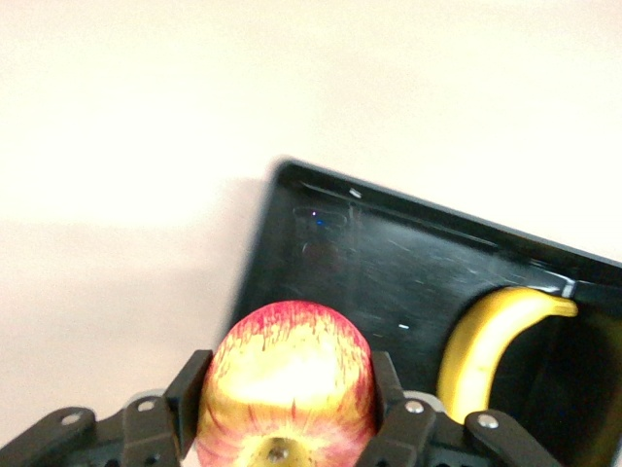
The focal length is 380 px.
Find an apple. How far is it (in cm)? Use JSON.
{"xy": [287, 389], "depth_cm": 12.0}
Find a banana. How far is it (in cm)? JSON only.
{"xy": [486, 345], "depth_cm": 33.7}
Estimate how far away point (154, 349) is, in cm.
39.1
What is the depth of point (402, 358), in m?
0.381
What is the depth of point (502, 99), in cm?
36.1
